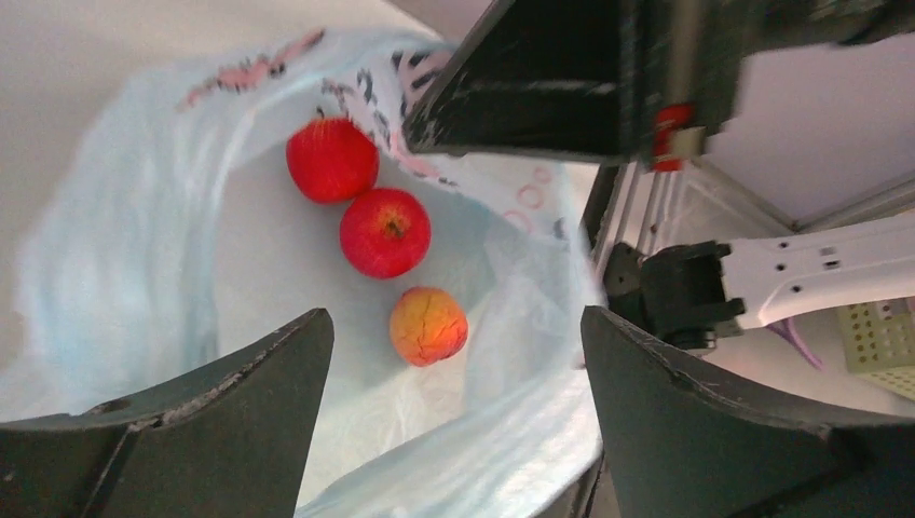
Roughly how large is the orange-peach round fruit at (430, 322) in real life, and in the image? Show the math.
Physical span ≈ 6.3 cm
Edge pixels: (390, 337), (463, 311)
Apparent span = √((463 − 390)² + (337 − 311)²) = 77 px
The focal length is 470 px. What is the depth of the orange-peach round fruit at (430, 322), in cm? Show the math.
Depth = focal length × physical span ÷ apparent span = 470 × 6.3 ÷ 77 = 38.5 cm
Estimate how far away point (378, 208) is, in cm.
38.8
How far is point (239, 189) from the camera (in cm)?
41.0
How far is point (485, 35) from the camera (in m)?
0.14
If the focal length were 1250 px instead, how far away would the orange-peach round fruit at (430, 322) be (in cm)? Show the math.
Depth = focal length × physical span ÷ apparent span = 1250 × 6.3 ÷ 77 = 102.3 cm
